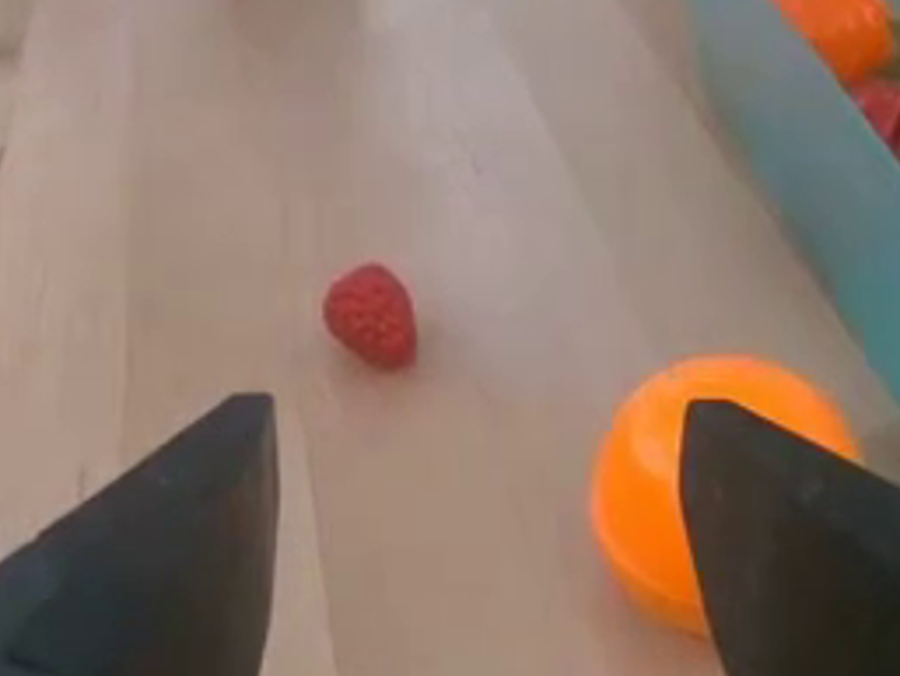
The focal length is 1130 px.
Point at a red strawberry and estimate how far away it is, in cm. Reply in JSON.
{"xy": [369, 299], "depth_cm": 30.3}
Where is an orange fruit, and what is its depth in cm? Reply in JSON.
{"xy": [635, 474], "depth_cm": 22.9}
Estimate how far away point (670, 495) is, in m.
0.221
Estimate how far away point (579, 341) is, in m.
0.304
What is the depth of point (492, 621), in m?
0.245
